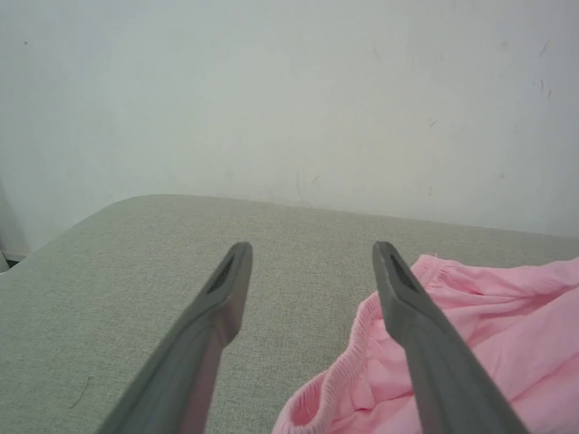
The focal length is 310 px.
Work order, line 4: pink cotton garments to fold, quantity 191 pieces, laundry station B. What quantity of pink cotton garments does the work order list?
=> The work order lists 191 pieces.
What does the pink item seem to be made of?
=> It seems to be made of soft fabric.
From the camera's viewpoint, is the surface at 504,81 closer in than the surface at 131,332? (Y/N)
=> N
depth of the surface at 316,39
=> ~50.7 cm
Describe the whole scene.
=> A crumpled pink cloth item lies on the right side of a flat grey-green surface. Two dark gripper fingers reach in from the bottom of the view. A plain pale wall with a few small marks stands behind the surface.
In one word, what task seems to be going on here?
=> Folding
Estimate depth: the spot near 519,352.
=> ~19.1 cm
